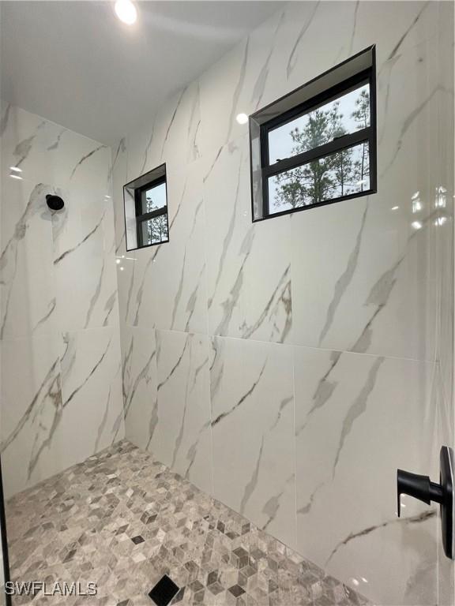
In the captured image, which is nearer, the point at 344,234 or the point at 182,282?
the point at 344,234

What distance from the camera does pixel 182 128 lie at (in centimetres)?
169

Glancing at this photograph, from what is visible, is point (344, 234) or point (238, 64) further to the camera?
point (238, 64)

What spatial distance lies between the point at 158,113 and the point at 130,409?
2.41m

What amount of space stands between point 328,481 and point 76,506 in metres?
1.57

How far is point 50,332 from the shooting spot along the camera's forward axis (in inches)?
76.5

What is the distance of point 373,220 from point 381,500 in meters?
1.12

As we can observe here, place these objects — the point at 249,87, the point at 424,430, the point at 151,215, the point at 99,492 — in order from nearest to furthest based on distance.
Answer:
1. the point at 424,430
2. the point at 249,87
3. the point at 99,492
4. the point at 151,215

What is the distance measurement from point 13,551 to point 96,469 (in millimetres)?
680

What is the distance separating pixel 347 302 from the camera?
108 cm

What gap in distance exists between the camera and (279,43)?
121 cm

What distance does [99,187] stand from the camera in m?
2.24

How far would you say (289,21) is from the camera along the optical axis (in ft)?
3.83

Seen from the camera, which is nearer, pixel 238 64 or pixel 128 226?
pixel 238 64

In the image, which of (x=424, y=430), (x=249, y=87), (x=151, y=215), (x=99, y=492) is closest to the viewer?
(x=424, y=430)

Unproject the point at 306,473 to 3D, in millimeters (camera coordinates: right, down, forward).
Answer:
(376, 814, 1223)

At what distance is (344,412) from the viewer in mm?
1096

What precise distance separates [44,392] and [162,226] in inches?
60.7

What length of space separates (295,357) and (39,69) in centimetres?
218

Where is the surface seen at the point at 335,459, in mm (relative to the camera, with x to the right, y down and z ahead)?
(477, 694, 1132)

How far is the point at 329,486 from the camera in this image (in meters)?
1.16

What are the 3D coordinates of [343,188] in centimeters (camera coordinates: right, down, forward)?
(52, -52, 116)

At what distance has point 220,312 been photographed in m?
1.54
